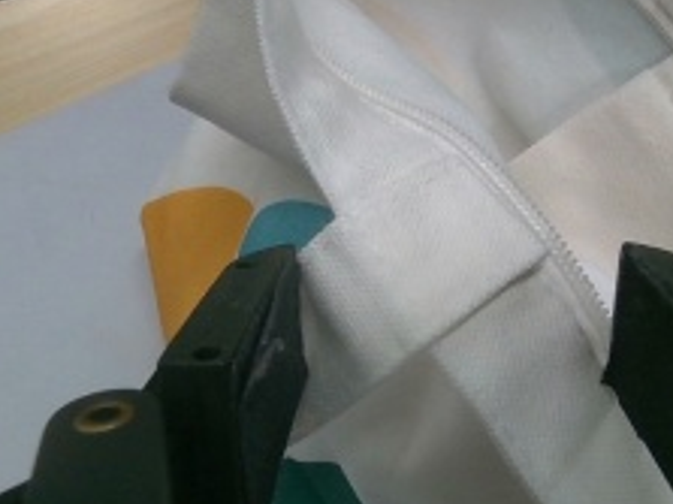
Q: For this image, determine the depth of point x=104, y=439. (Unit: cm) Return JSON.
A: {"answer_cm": 6.6}
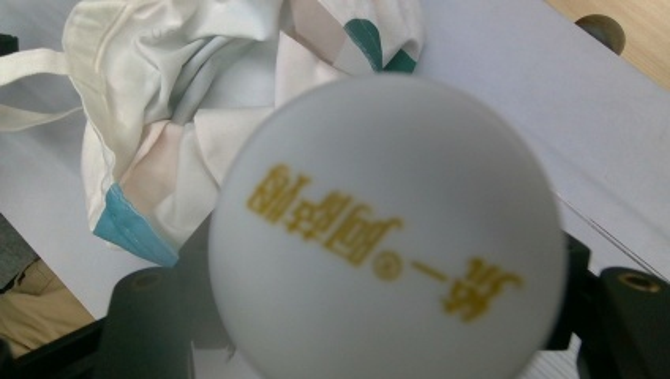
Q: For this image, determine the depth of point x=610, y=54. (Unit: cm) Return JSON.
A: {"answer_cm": 29.9}
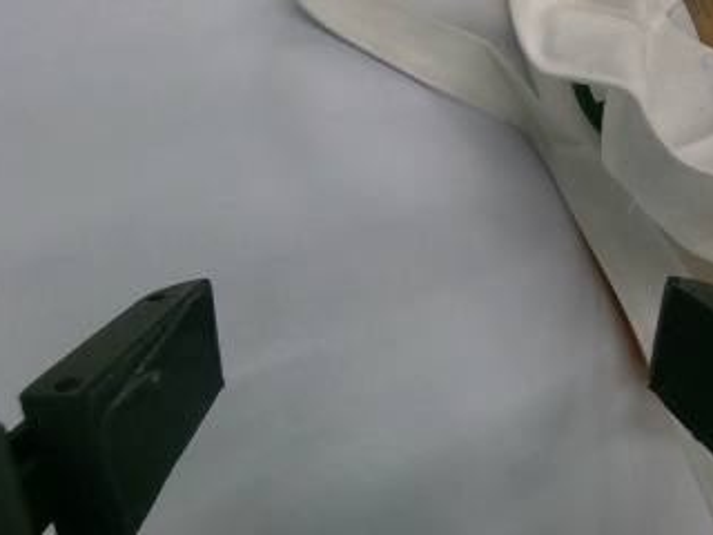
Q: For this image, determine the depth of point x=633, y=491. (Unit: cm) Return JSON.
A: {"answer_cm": 15.8}
